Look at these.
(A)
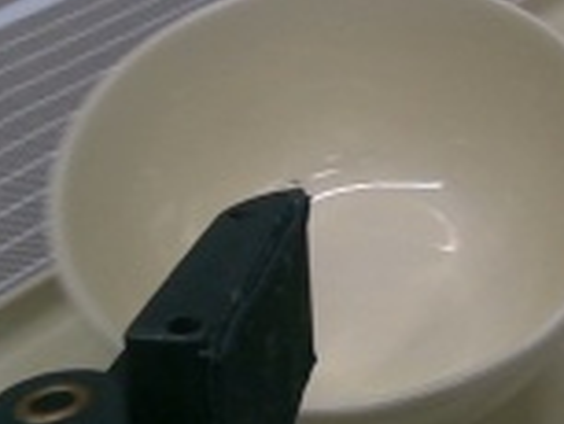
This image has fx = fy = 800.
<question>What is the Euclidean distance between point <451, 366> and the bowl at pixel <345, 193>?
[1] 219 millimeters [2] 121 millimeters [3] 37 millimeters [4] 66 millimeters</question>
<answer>[4]</answer>
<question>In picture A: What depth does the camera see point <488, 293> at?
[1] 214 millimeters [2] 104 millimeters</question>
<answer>[1]</answer>
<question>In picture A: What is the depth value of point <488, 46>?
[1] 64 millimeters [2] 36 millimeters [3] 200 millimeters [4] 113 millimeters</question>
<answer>[3]</answer>
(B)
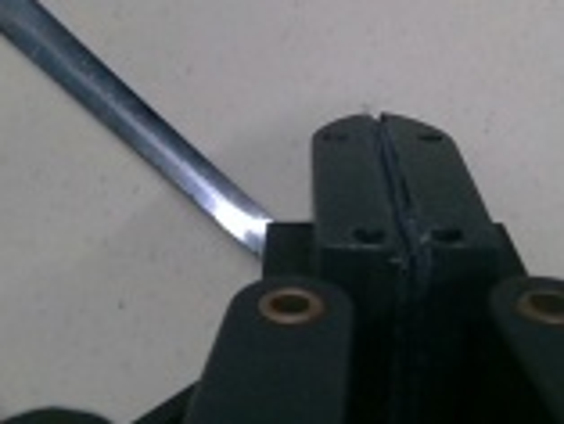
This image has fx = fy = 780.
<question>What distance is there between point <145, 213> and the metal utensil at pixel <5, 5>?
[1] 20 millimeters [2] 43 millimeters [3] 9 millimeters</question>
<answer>[2]</answer>
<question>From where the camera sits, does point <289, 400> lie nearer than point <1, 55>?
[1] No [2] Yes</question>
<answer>[2]</answer>
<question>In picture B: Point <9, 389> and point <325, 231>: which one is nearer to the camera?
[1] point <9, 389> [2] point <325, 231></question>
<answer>[2]</answer>
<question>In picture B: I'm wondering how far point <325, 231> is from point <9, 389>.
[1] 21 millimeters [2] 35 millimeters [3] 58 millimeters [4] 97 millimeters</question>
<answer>[3]</answer>
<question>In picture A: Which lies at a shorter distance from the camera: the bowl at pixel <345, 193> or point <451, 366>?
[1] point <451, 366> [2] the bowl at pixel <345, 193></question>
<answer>[1]</answer>
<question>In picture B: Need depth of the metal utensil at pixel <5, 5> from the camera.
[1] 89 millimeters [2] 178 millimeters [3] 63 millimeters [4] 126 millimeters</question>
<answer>[4]</answer>
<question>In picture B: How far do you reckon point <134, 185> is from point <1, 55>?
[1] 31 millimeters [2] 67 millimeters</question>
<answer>[1]</answer>
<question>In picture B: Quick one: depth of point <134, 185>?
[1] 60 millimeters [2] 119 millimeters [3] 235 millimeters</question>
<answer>[2]</answer>
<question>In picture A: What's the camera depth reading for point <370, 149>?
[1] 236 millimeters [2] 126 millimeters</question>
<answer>[1]</answer>
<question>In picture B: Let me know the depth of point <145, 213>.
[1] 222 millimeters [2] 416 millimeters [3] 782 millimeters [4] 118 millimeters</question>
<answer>[4]</answer>
